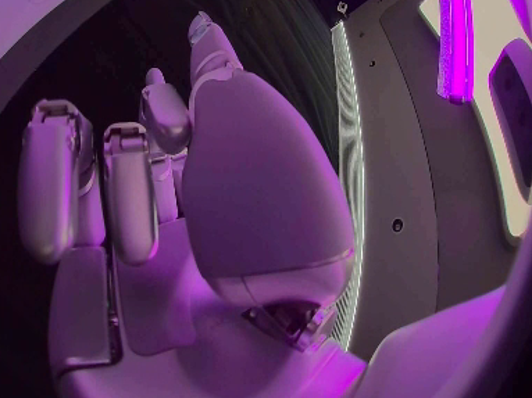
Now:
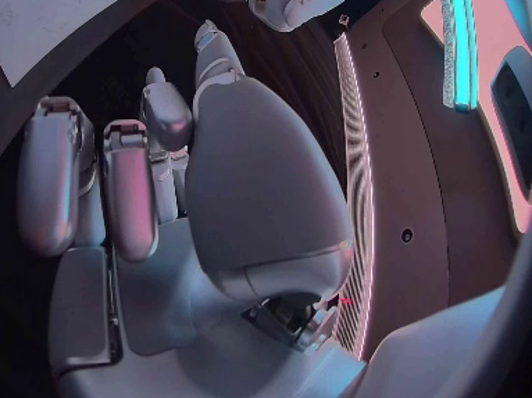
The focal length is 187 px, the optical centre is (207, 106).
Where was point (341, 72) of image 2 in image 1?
[337, 60]
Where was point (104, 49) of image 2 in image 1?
[93, 24]
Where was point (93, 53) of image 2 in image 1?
[81, 27]
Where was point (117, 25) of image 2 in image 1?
[105, 0]
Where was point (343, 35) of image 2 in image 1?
[341, 22]
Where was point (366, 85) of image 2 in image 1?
[361, 73]
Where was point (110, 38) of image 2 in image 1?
[98, 13]
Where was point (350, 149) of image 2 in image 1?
[344, 136]
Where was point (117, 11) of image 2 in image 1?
out of view
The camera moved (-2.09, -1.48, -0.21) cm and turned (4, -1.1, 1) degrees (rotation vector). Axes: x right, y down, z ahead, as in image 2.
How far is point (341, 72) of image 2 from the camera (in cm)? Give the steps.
In image 1: (337, 60)
Lens distortion: too large to triangulate
Estimated depth ≈ 208.7 cm
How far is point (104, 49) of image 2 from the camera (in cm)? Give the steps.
In image 1: (93, 24)
Lens distortion: too large to triangulate
Estimated depth ≈ 36.0 cm
